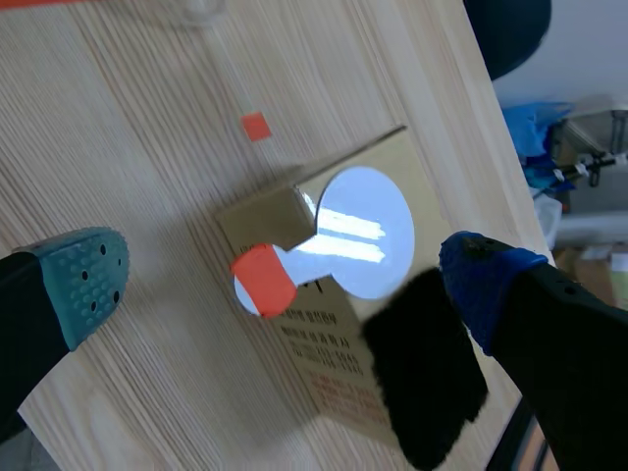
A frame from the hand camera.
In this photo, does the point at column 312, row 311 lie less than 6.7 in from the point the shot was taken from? No
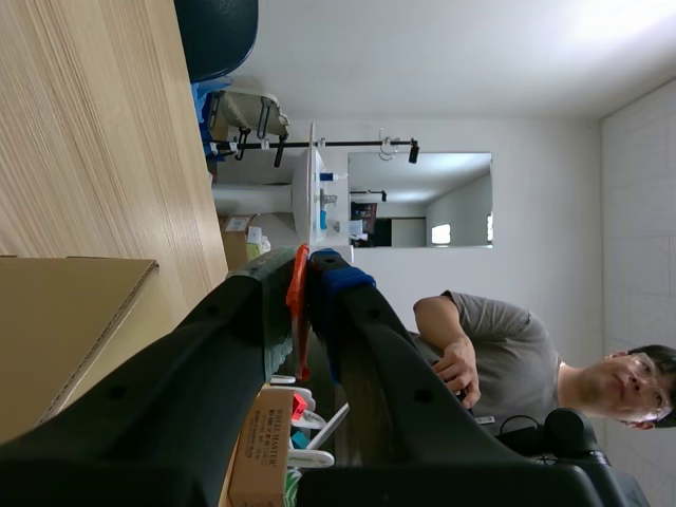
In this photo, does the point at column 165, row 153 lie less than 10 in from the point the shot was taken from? No
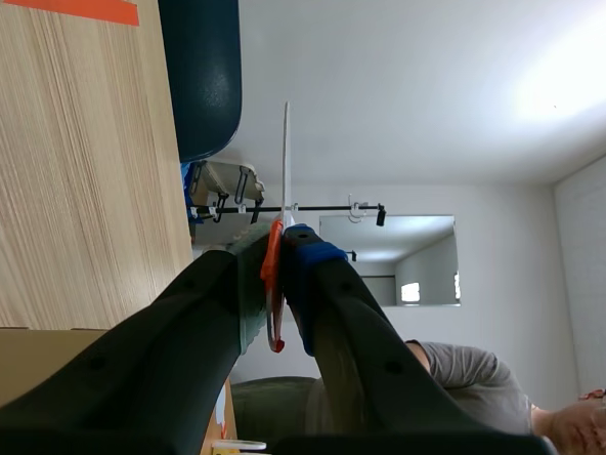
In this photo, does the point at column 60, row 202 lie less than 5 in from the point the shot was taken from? No
